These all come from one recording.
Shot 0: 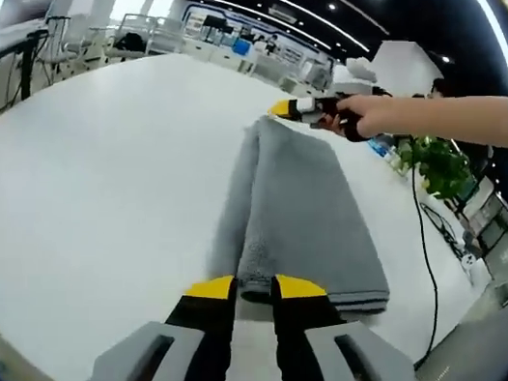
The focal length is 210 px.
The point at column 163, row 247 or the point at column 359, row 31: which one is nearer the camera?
point at column 163, row 247
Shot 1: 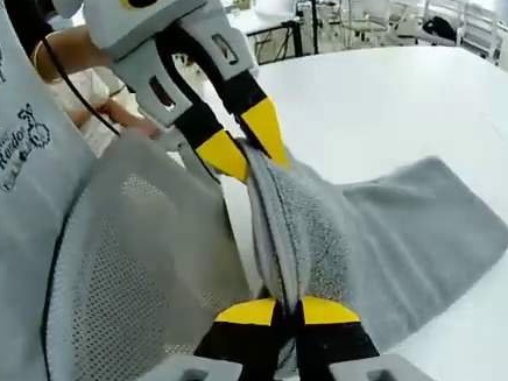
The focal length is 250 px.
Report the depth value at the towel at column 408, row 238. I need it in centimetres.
23.8
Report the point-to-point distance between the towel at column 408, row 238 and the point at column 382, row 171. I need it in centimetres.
11.9
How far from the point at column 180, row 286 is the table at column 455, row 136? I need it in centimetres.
49.9
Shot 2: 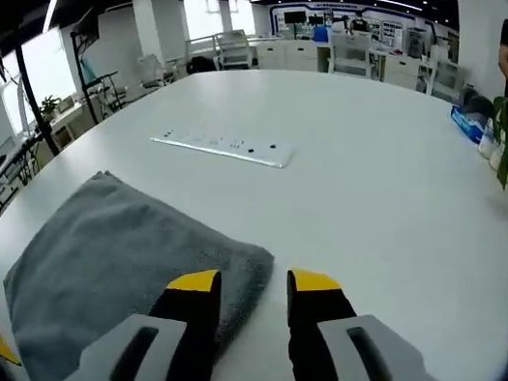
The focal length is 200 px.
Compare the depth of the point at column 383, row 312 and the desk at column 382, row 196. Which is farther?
desk at column 382, row 196
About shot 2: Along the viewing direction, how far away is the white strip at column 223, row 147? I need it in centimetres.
32.5
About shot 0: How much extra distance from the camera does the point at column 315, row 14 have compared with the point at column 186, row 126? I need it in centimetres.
333.7
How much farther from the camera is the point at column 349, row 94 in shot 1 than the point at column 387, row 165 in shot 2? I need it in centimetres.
24.0
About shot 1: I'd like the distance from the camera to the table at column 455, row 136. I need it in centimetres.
33.8
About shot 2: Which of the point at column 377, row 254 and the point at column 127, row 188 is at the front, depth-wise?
point at column 377, row 254
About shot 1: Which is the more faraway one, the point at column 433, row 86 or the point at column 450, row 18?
point at column 450, row 18
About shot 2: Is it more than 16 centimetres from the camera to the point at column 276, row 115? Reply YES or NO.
YES
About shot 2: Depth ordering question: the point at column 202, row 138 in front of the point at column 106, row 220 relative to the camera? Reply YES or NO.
NO
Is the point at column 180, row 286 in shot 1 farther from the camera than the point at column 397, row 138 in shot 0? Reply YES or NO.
NO
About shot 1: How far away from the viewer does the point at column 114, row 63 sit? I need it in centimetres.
13.2
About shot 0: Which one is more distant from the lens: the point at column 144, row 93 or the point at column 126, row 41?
point at column 126, row 41
